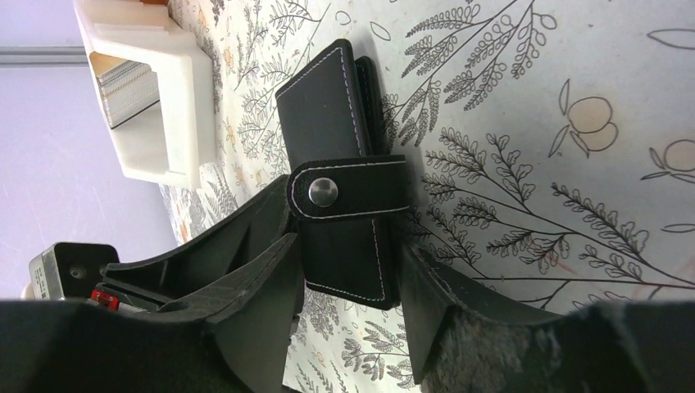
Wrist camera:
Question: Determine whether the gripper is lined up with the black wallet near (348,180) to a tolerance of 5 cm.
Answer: yep

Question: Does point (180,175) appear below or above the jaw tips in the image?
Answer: above

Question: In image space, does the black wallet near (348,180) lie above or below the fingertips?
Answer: above

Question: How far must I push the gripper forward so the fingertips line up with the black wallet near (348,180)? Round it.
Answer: 1 cm

